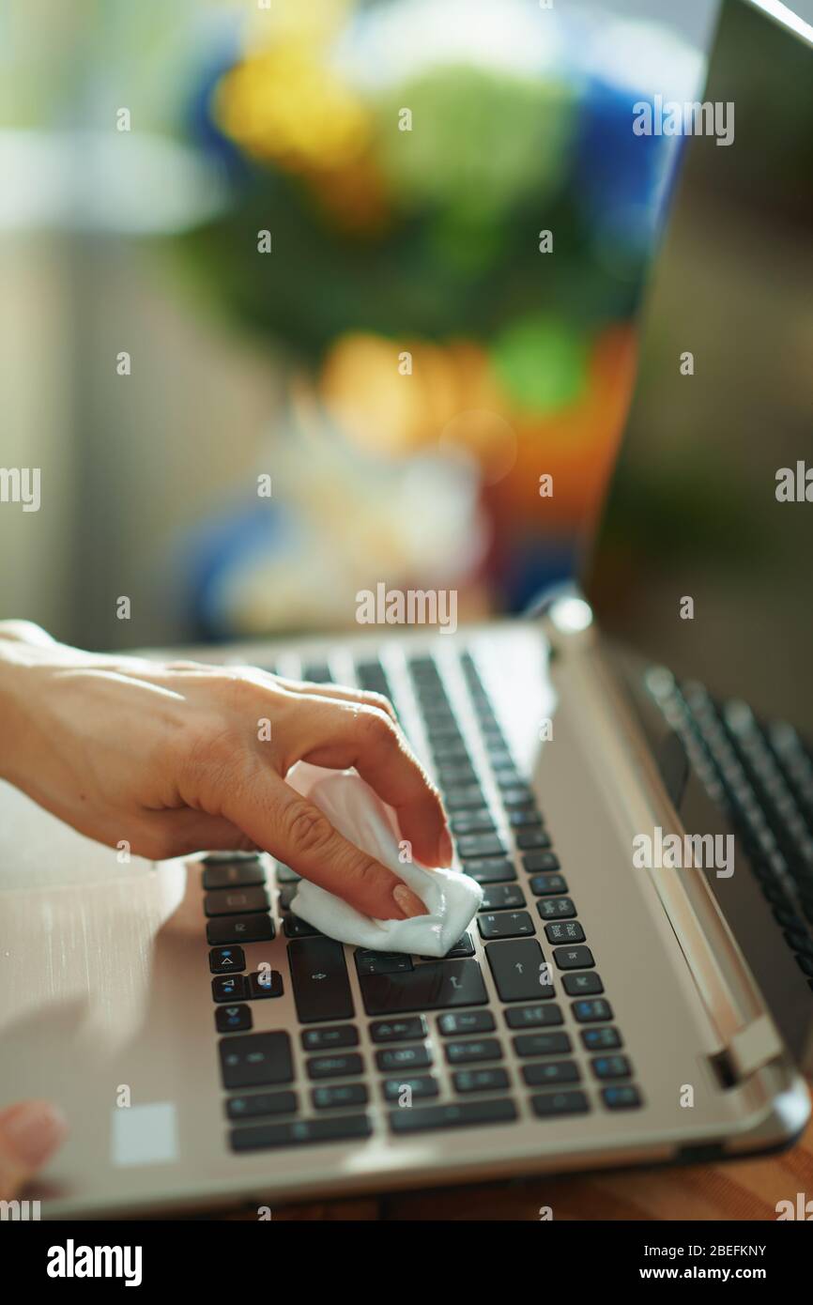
Q1. does the camera sit more than 27 cm from the laptop keyboard at <421, 986>
Answer in JSON.
A1. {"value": true}

Q2. Depth reading at the black keyboard key at <301, 1133>? Answer in cm. Round it. Answer in JSON.
A2. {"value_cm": 47}

Q3. Compute the norm of the vector from point <609, 1100> to the white cleaning cloth at <384, 846>. Answer in cm. Round it. Answer in JSON.
A3. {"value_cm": 10}

Q4. What's the distance to point <609, 1100> from the camera position? Answer in cm. Round it. Answer in JSON.
A4. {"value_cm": 48}

